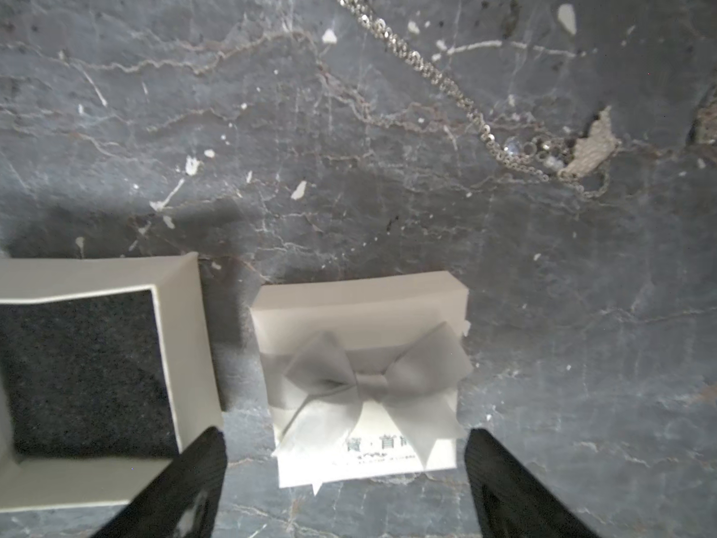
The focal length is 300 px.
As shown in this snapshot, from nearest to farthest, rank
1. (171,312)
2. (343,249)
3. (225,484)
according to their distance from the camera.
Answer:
1. (171,312)
2. (343,249)
3. (225,484)

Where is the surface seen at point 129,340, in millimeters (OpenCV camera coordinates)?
(-89, 26, 114)

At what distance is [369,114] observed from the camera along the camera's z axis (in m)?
0.102

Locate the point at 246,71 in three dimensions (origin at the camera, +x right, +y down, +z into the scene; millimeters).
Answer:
(-36, -59, 95)

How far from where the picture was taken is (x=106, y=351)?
0.114 metres

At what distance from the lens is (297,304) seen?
9.8 cm

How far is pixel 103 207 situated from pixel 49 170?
0.061 ft

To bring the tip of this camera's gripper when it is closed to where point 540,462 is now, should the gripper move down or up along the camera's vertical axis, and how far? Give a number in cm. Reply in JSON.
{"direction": "down", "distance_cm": 4.1}

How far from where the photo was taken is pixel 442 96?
0.337 feet

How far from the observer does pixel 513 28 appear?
9.9 cm

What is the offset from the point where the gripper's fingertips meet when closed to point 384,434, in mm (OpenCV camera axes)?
(7, 6, 18)

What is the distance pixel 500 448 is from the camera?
0.260ft

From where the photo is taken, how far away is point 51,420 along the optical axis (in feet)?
0.393

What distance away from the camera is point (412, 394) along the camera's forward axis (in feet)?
0.350

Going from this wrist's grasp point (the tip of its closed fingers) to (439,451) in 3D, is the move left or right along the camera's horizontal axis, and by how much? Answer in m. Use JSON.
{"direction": "right", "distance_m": 0.029}

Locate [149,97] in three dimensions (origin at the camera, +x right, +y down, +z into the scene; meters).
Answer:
(-0.067, -0.051, 0.094)

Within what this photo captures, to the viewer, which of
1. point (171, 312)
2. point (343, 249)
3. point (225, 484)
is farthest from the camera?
point (225, 484)

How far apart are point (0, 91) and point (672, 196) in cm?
23.7

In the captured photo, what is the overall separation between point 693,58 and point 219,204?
172mm

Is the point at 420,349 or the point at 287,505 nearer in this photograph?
the point at 420,349

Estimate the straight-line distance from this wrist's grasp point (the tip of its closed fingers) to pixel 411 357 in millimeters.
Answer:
29

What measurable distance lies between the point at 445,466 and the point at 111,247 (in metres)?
0.150

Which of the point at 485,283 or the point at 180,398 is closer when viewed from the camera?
the point at 180,398

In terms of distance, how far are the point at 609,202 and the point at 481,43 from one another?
75 mm

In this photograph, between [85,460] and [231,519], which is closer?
[85,460]

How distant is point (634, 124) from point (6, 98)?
0.211 meters

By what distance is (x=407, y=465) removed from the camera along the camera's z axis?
0.120 metres
